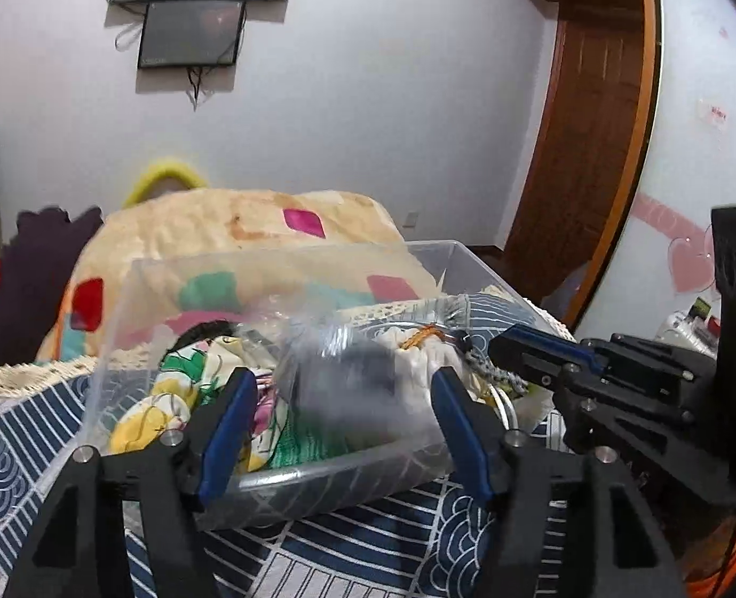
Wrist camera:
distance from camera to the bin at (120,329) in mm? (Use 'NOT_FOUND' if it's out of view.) 137 mm.
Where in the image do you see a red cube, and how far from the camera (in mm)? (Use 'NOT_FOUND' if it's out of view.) NOT_FOUND
